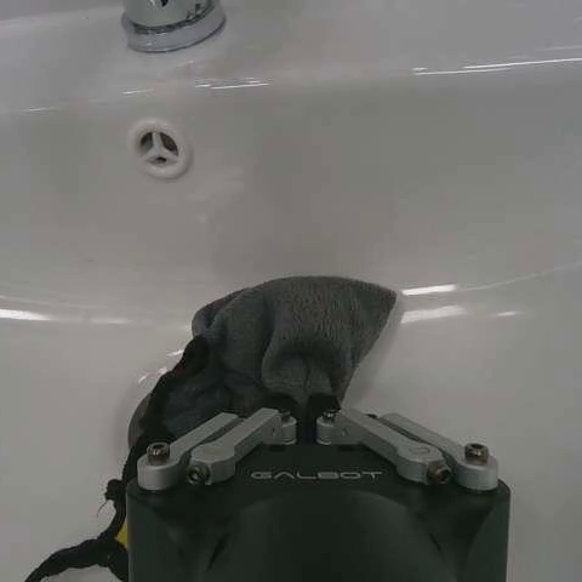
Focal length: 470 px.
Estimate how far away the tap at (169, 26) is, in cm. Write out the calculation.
Actual size ≈ 4.9 cm
Opposite edges: (123, 26), (222, 26)
Size in the image = 222 − 123 = 99 px
Distance = focal length × actual size / size in the image = 470 × 4.9 / 99 = 23.3 cm
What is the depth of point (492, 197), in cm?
21.1
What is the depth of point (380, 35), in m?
0.206
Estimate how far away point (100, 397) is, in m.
0.259
